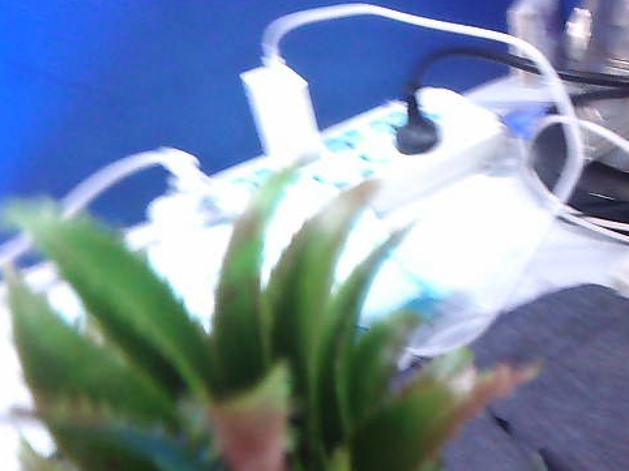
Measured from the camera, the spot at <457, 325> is 35cm away.
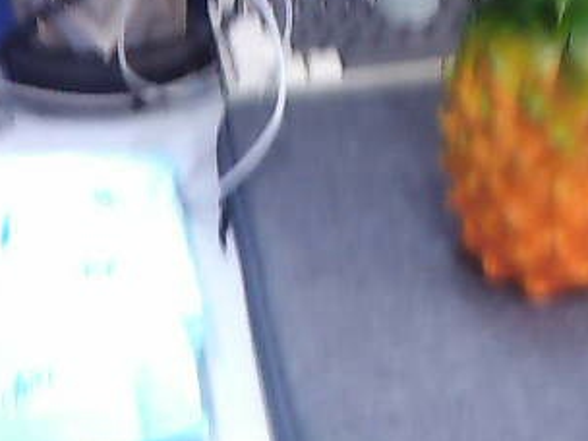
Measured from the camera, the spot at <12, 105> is 63cm away.
